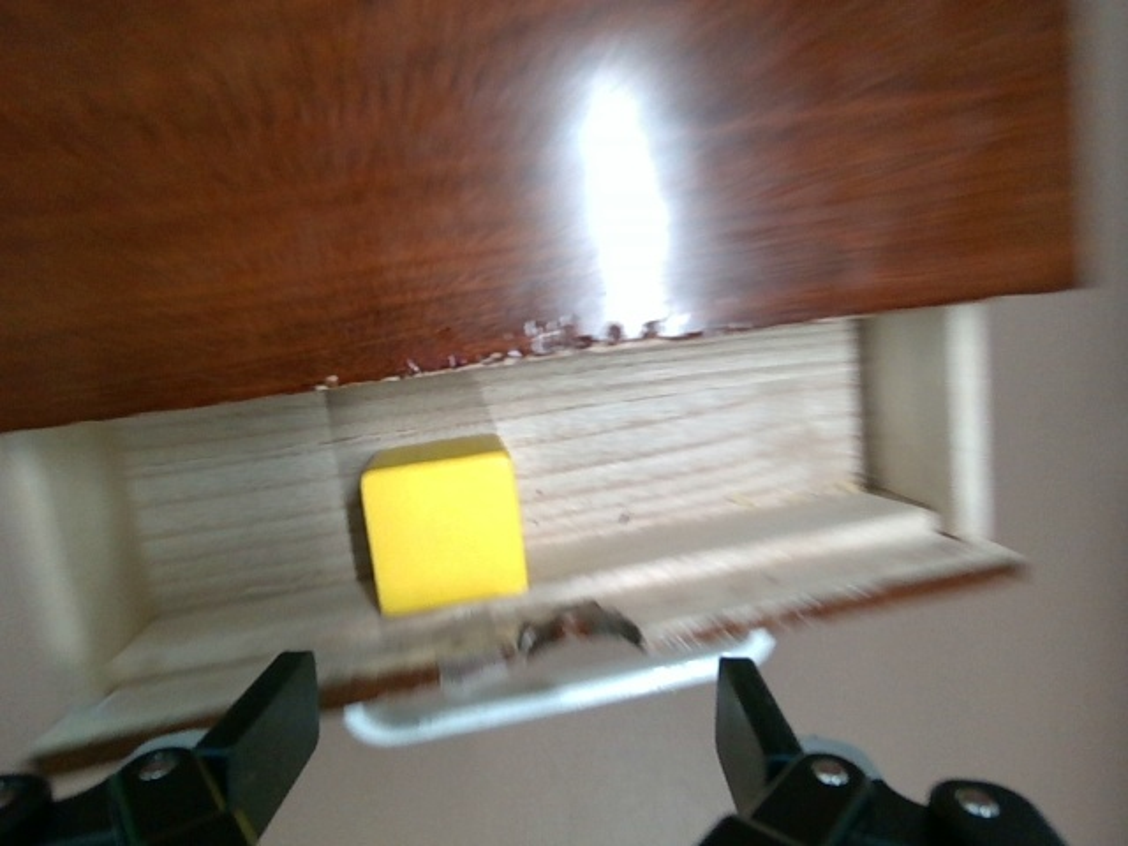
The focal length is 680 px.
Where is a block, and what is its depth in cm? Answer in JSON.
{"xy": [443, 526], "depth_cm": 23.4}
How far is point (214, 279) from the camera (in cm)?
17.2
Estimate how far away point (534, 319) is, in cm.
18.6
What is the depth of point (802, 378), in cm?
29.5
